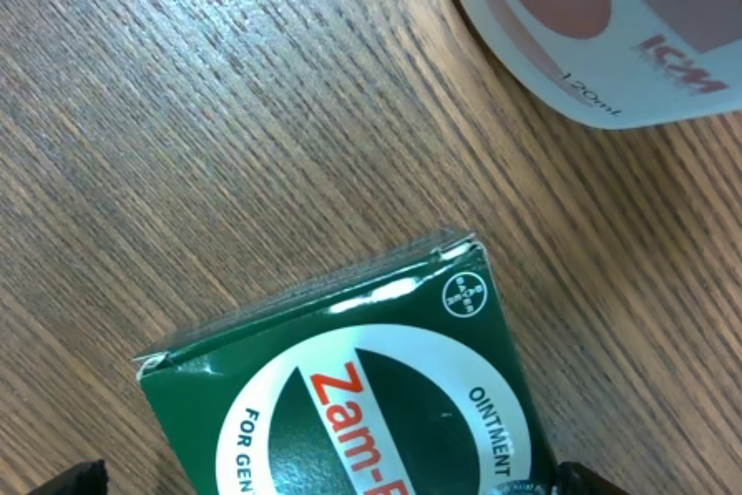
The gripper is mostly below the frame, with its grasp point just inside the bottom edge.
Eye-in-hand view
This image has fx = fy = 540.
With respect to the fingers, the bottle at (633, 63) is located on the right.
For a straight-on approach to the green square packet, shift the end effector 2 mm right and 16 mm up.
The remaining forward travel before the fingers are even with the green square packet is 5 mm.
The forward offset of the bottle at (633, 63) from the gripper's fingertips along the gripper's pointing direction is 6 mm.
